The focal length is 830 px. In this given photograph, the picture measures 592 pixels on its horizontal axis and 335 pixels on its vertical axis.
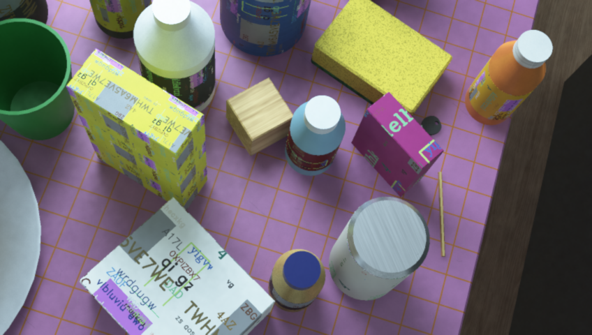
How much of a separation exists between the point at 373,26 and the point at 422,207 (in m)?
0.179

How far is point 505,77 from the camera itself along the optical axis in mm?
727

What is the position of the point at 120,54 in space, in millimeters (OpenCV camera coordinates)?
(-171, -110, 803)

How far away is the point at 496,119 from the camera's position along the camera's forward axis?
2.624 feet

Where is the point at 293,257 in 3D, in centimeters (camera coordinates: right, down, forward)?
(-0.2, 7.3, 66.5)

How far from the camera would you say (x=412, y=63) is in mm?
784

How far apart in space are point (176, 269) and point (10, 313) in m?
0.151

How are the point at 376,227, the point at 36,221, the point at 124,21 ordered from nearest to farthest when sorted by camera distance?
the point at 376,227 → the point at 36,221 → the point at 124,21

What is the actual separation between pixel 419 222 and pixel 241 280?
153 mm

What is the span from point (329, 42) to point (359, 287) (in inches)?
9.33

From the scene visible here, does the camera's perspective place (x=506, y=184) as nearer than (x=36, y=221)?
No

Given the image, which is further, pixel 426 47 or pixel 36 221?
pixel 426 47

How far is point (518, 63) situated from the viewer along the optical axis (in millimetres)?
712

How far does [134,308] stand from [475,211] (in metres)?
0.332

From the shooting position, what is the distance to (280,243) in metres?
0.760

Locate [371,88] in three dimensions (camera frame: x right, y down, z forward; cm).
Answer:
(7.1, -7.4, 78.2)

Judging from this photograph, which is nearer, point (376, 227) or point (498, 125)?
point (376, 227)

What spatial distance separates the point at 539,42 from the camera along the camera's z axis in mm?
702

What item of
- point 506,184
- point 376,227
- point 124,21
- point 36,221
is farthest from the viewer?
point 506,184

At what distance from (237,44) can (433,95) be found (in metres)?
0.201

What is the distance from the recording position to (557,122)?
1.820m

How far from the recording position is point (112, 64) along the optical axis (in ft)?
2.019

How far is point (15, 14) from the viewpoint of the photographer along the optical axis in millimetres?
738
